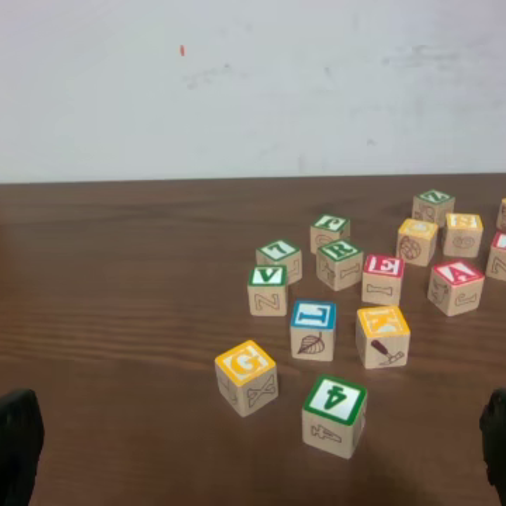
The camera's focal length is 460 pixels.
Which direction, right or left, in the camera's frame, would you tell someone to slide the gripper so it sits level with the green block @ (336,395) side to side?
right
Turn this picture through a half turn: is the red-lettered wooden cube @ (384,267) then on the right or left of it?
left
